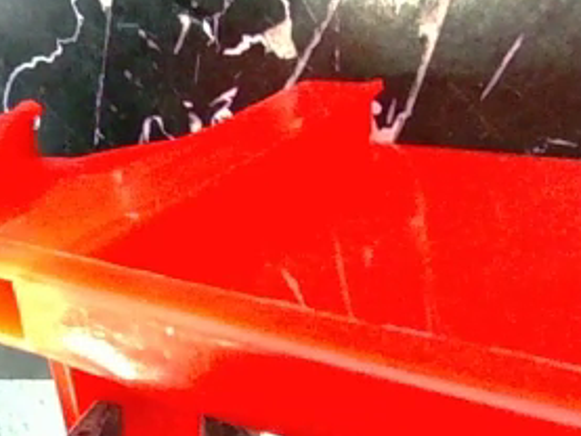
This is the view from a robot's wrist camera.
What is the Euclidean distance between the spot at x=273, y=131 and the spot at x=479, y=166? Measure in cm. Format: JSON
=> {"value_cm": 3.0}
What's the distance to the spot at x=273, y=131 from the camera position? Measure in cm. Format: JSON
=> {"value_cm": 12.6}
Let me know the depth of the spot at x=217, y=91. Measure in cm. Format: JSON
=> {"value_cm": 15.6}
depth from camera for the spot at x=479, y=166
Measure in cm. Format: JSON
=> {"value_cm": 12.7}
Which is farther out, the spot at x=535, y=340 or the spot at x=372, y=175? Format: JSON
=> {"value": "spot at x=372, y=175"}
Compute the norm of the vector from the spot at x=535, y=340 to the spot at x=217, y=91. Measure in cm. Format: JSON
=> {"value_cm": 8.8}
